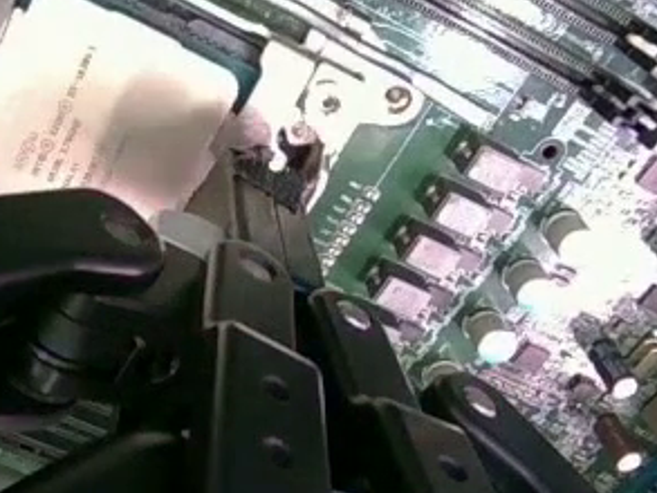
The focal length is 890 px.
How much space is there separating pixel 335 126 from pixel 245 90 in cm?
1.8

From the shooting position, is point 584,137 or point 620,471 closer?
point 584,137

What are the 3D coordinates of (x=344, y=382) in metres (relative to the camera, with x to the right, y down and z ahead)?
(0.002, 0.017, 0.111)

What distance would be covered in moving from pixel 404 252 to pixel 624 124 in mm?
44

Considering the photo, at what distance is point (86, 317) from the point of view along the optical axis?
10.3 cm

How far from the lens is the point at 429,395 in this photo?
0.12 metres

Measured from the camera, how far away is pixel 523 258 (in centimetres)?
18.6

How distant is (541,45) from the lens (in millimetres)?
163

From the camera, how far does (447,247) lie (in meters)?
0.18

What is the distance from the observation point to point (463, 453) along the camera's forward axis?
3.96 inches

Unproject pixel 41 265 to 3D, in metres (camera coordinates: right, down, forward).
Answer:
(-0.032, 0.002, 0.096)

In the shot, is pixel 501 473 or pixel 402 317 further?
pixel 402 317

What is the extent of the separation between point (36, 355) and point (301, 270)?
0.04m

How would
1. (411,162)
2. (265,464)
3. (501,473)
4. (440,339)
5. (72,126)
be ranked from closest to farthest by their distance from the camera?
(265,464) < (501,473) < (72,126) < (411,162) < (440,339)

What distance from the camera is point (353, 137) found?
169mm

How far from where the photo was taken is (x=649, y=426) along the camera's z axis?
0.21m

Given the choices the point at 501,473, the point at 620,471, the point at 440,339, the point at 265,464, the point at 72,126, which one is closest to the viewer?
the point at 265,464

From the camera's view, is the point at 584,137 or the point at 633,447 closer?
the point at 584,137

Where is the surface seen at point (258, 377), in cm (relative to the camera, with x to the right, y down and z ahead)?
(-0.7, 1.4, 9.3)

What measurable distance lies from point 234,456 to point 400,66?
0.327ft

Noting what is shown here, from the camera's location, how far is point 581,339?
20.0 cm

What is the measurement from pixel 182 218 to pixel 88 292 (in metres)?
0.04

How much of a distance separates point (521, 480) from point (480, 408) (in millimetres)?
13
